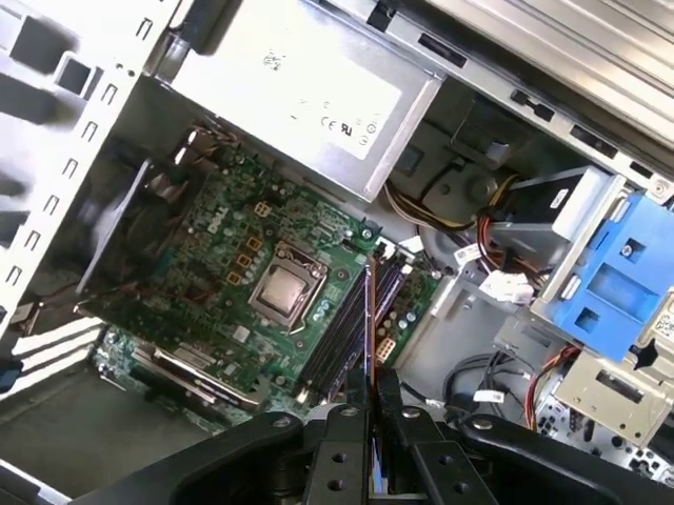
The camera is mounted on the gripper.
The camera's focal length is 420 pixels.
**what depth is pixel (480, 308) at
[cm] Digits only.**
39.3

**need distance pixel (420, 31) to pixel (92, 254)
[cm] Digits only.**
22.1

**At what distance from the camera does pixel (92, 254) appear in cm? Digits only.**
24.2

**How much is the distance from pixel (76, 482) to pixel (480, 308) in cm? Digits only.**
34.8

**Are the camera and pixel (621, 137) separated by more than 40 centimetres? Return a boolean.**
False

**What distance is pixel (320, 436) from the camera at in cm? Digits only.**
11.3

